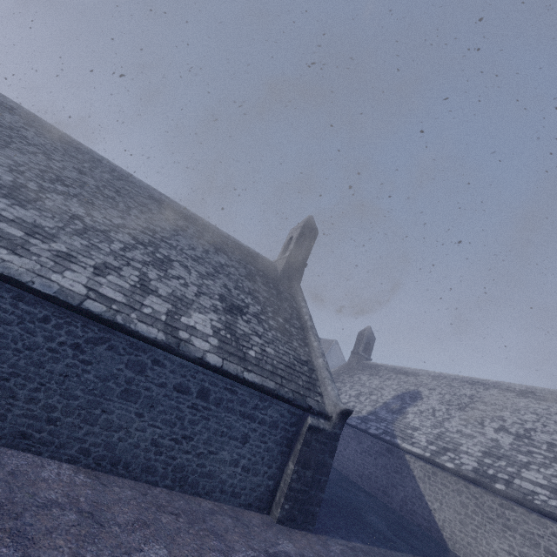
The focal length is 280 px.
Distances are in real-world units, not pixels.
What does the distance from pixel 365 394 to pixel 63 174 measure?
23003 millimetres

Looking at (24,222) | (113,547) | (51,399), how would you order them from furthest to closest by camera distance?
(24,222)
(51,399)
(113,547)

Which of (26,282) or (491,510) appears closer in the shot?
(26,282)

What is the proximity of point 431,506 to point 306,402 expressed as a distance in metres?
10.3

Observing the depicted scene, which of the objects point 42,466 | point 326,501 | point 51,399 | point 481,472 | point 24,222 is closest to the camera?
point 42,466

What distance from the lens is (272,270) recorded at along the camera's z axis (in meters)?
14.9

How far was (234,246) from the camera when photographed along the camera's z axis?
46.7ft

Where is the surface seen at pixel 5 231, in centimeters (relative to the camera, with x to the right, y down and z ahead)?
(-629, -109, 642)

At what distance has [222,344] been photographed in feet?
26.2

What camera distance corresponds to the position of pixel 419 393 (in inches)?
788

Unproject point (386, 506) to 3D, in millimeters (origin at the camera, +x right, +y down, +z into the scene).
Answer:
(5432, 11452, 13961)

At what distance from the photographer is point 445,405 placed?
17812 millimetres

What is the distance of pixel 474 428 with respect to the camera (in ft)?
48.9

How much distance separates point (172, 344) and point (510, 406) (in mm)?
19396

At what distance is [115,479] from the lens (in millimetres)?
5934

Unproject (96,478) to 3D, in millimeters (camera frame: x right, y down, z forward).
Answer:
(-3711, 4065, 5668)

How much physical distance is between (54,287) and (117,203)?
17.7 ft

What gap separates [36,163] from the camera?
30.2 ft

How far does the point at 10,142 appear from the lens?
9.29 meters

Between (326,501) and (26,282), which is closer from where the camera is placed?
(26,282)

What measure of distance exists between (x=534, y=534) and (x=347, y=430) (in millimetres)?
10111

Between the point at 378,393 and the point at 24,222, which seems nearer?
the point at 24,222

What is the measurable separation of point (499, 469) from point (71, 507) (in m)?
15.6
